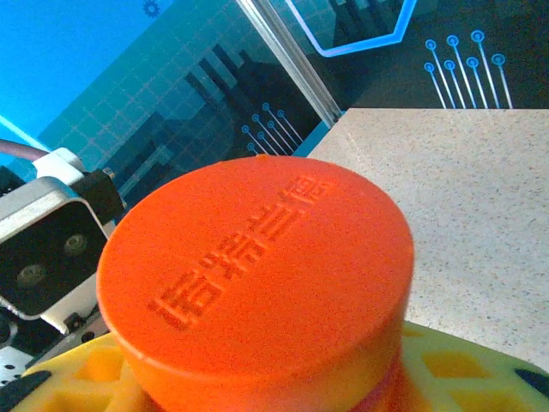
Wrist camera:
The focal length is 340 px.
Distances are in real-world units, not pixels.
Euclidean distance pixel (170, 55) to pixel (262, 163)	27.3 in
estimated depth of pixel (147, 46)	25.3 in
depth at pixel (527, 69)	17.2 in
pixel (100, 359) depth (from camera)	2.8 in
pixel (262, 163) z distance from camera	3.0 in
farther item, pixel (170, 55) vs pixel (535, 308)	pixel (170, 55)
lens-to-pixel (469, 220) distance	16.8 in
